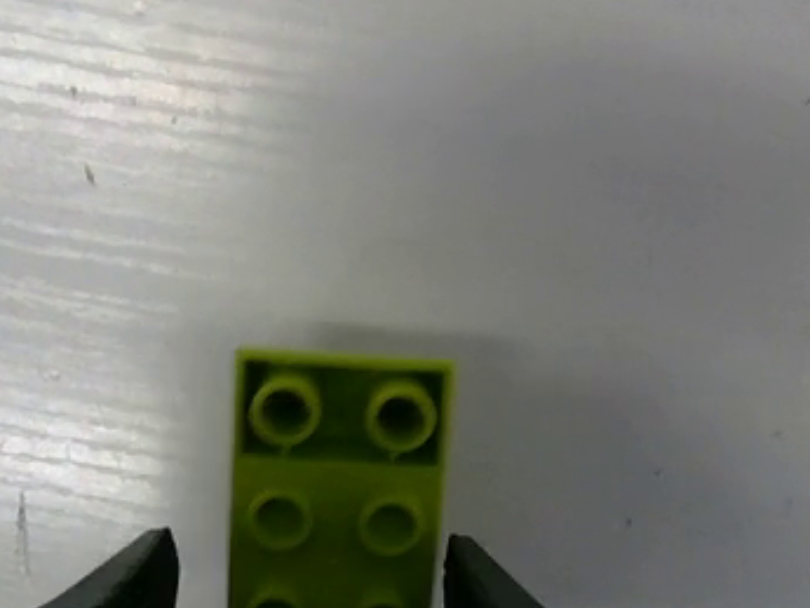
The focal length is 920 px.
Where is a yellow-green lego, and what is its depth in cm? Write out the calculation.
Pixel: (339, 435)
Opposite edges: (232, 498), (439, 508)
Size in the image = √((439 - 232)² + (508 - 498)²) = 207 px
Real size ≈ 3.0 cm
Depth = focal length · real size / size in the image = 920 · 3.0 / 207 = 13.3 cm
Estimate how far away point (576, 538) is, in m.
0.177
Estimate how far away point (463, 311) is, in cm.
16.4
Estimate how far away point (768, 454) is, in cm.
17.1
